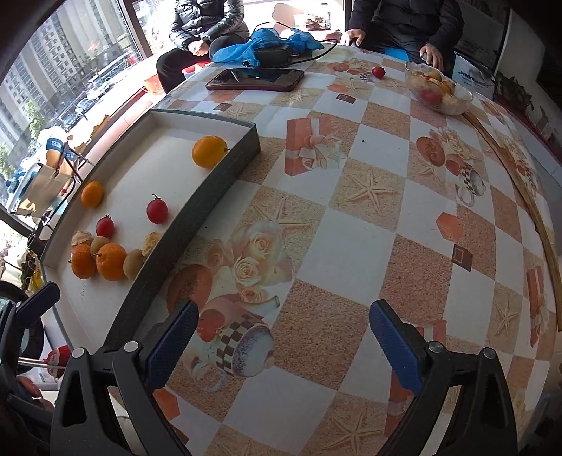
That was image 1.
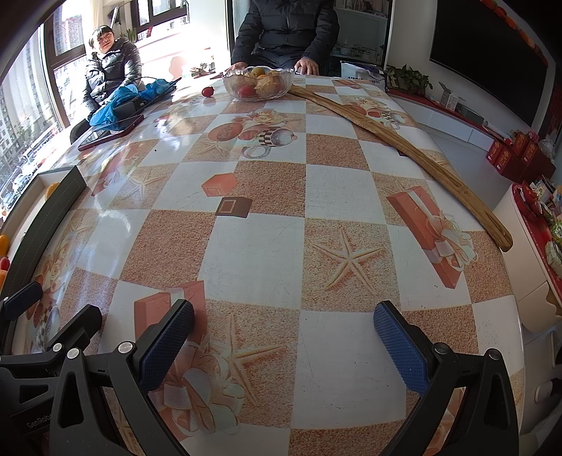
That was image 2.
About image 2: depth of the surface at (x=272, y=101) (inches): 11.9
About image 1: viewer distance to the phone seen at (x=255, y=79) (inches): 10.9
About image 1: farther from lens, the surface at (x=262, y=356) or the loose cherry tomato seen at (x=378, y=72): loose cherry tomato seen at (x=378, y=72)
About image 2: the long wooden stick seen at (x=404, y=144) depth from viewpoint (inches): 8.1
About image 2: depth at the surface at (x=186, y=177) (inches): 7.1
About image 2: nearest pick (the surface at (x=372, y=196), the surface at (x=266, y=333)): surface at (x=266, y=333)
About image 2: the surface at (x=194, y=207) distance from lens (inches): 6.2
